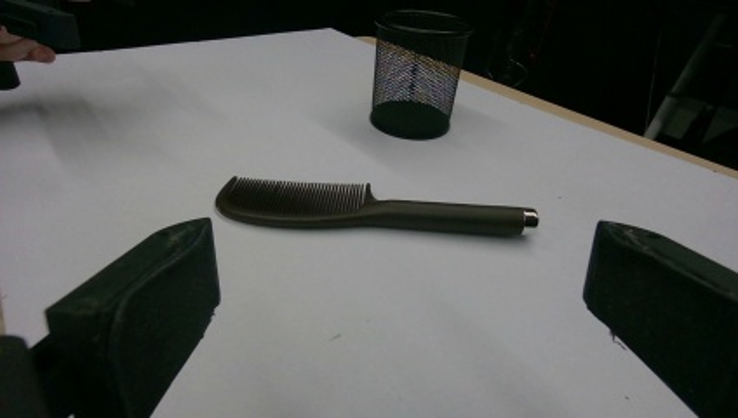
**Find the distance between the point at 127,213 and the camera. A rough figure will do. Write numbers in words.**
twenty-five centimetres

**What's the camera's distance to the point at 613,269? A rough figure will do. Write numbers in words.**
eight centimetres

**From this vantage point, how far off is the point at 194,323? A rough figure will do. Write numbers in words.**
seven centimetres

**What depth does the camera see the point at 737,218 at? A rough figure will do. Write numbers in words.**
thirty centimetres

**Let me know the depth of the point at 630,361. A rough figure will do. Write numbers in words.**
nineteen centimetres

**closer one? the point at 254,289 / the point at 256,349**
the point at 256,349

